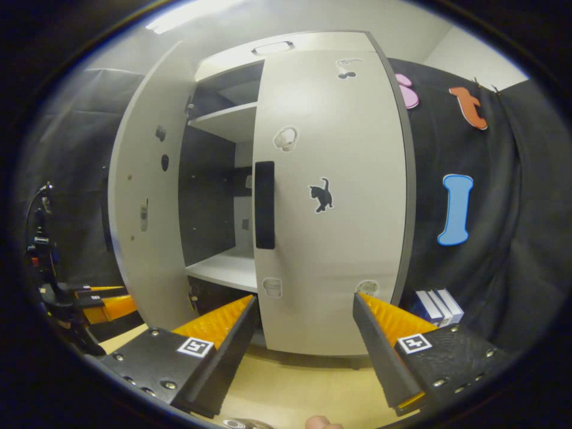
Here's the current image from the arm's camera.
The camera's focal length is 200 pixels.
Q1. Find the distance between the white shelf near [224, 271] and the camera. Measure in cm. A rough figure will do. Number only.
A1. 47

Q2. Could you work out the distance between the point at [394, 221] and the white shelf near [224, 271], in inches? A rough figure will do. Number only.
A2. 17

